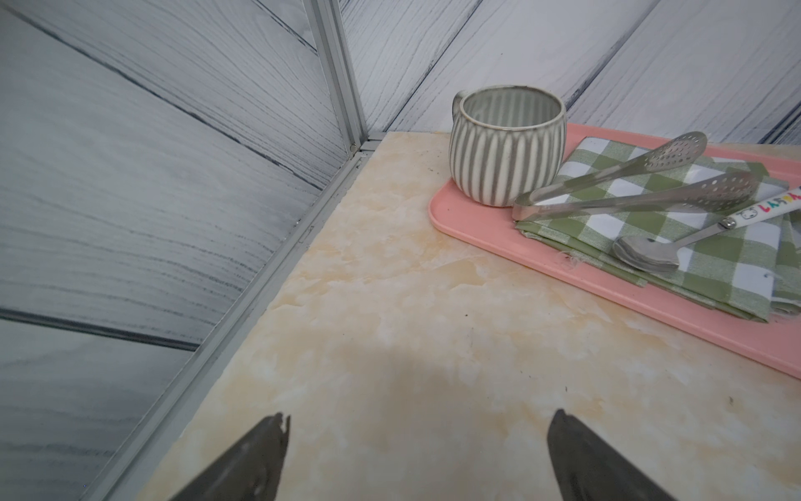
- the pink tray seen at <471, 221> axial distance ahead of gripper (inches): 7.1
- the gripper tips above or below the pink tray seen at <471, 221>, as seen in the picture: below
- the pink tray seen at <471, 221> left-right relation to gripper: right
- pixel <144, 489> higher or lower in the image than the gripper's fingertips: lower
